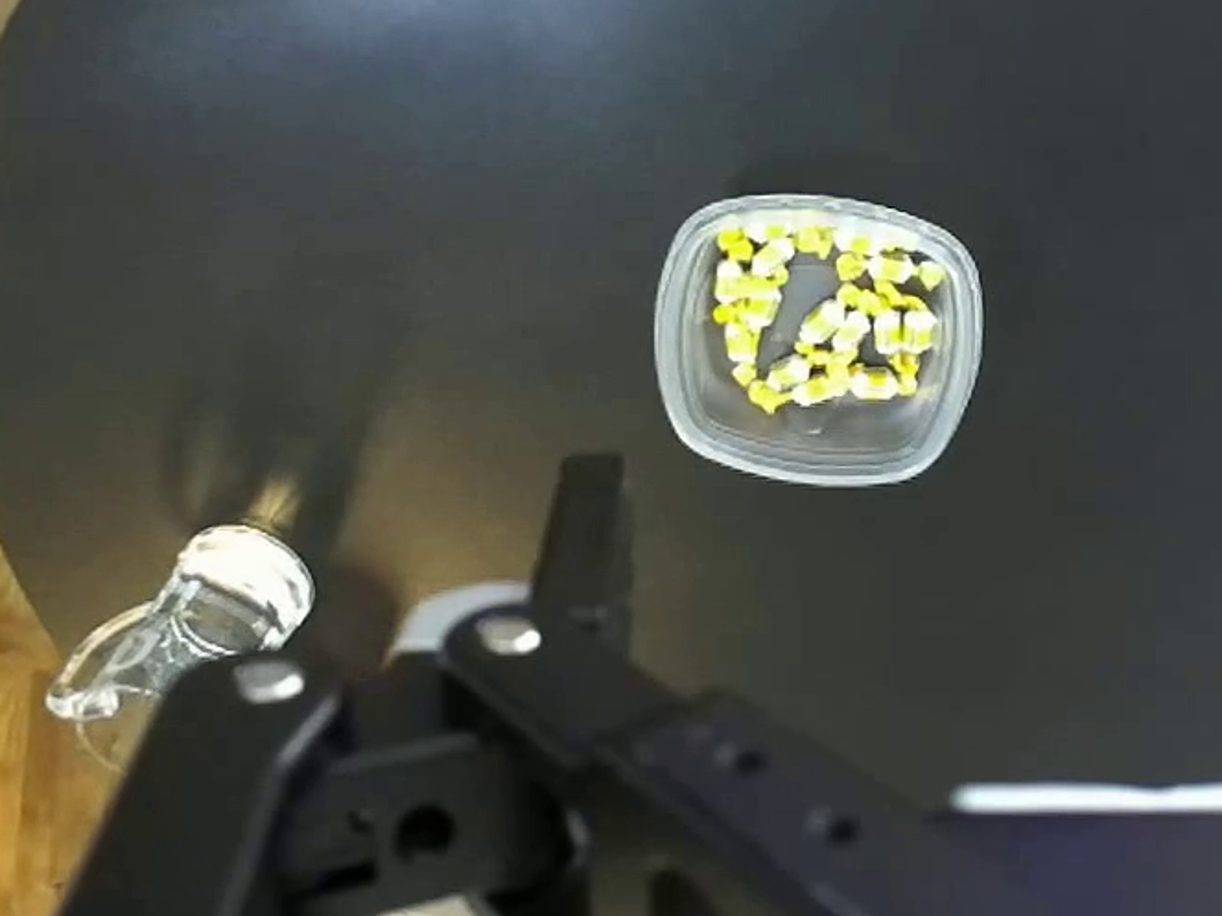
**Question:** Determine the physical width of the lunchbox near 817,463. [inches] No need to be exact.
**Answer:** ~7 in

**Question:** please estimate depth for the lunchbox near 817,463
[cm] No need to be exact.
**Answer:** ~79 cm

